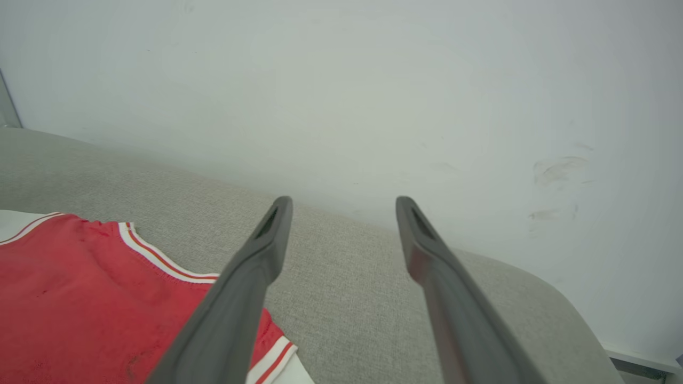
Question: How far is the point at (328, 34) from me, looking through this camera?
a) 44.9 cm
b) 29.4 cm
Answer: a

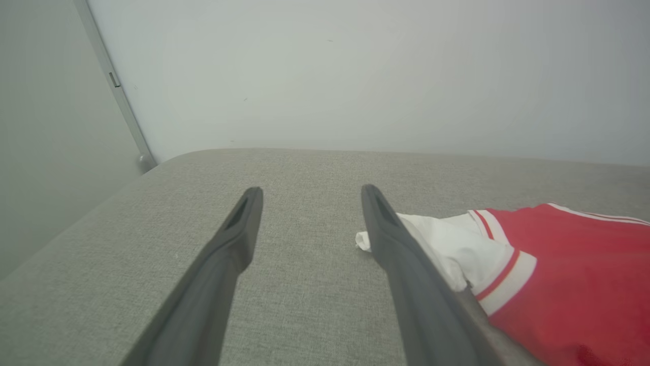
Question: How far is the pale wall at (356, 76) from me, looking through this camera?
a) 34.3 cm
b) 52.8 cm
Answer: b

